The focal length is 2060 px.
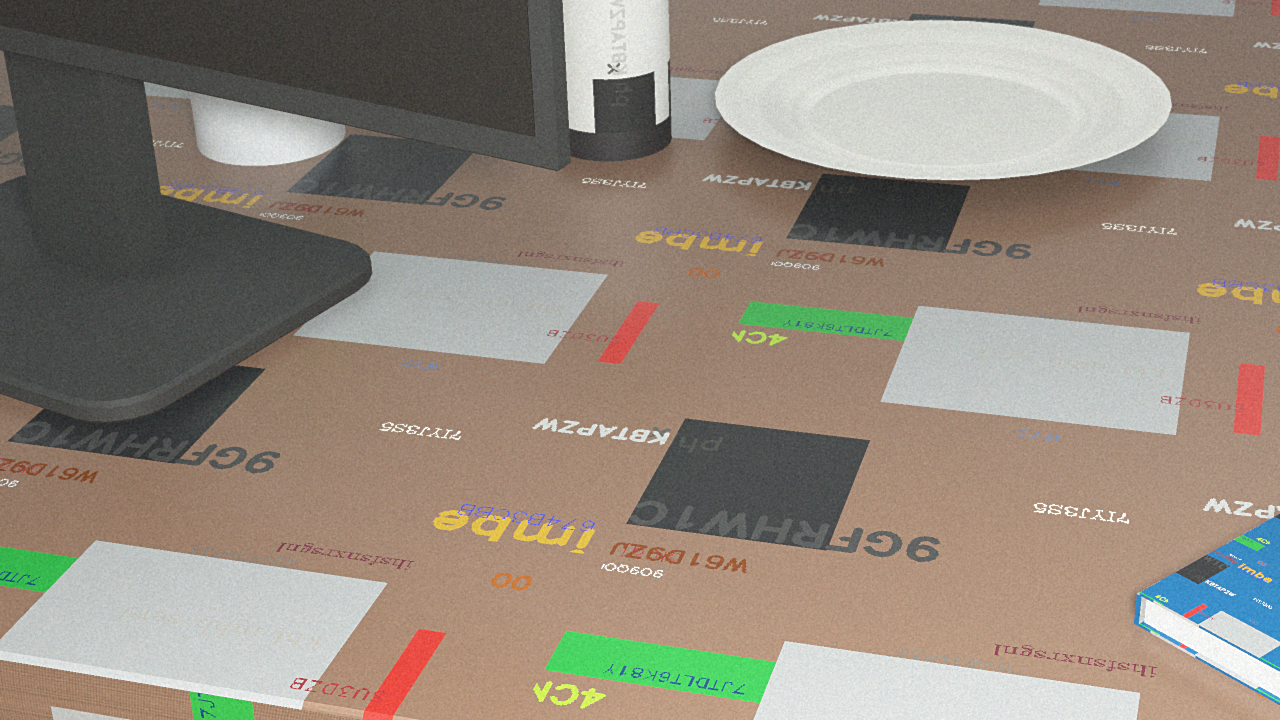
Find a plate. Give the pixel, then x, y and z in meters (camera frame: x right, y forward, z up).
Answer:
(943, 100), at (0.158, 1.071, 0.135)

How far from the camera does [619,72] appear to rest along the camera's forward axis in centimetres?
100.1

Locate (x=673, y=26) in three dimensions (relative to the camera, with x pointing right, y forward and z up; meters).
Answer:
(0.020, 1.203, 0.195)

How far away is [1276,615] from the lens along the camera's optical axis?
0.64 m

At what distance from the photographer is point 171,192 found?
1005mm

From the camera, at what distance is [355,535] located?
724mm

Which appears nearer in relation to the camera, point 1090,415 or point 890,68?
point 1090,415

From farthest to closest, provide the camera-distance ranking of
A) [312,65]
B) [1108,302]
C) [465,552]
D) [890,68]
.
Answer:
[890,68], [1108,302], [312,65], [465,552]

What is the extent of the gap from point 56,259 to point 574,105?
10.26 inches

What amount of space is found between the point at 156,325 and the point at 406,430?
135 millimetres

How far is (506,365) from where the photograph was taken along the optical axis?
0.83m

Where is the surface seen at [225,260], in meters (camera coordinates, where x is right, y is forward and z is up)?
(-0.183, 0.909, 0.044)

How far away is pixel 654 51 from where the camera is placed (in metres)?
1.01

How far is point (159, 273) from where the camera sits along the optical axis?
899 mm

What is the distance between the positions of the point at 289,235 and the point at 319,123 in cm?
12.4

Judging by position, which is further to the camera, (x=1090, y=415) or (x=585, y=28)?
(x=585, y=28)

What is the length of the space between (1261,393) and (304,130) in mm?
489

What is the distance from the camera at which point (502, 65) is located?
71.8cm
